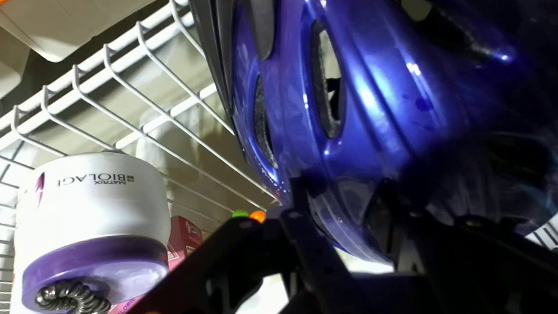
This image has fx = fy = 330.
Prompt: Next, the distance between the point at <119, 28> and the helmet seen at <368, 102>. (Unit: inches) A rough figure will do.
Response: about 16 inches

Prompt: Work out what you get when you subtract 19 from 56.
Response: 37

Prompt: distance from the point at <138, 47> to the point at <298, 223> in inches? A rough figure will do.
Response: about 6 inches

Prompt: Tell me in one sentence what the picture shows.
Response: The picture shows a close-up of a glossy blue helmet beside a white and purple container on white wire shelving, with a dark gripper in front.

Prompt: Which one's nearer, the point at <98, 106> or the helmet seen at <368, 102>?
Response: the helmet seen at <368, 102>

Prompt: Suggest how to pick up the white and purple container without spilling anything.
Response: Grip its sides gently, keeping it level.

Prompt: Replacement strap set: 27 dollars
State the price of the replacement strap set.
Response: The replacement strap set costs 27 dollars.

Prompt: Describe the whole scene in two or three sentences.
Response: A shiny blue helmet with vent openings fills much of the view, resting by a white wire shelf. To the left is a white and purple Biolage container with a dark coiled item by its purple end. Dark gripper parts reach in from the bottom of the frame.

